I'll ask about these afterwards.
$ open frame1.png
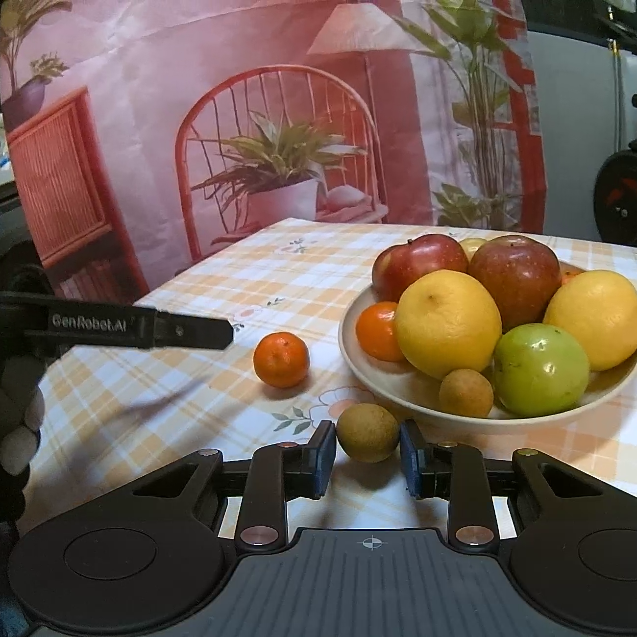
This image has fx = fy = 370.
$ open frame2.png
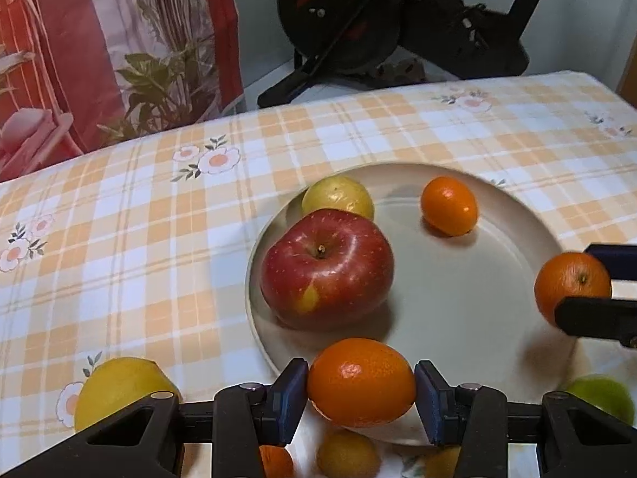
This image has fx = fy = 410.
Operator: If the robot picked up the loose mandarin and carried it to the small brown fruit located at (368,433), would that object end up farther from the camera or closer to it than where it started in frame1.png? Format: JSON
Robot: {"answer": "closer"}
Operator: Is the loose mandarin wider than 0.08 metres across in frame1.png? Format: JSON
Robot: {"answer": false}
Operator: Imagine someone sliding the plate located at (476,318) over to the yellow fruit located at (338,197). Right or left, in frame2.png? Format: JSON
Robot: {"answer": "left"}
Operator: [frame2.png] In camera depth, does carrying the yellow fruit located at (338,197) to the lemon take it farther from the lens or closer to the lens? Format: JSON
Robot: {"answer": "closer"}
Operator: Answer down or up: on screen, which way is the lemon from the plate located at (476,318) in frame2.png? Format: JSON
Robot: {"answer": "down"}
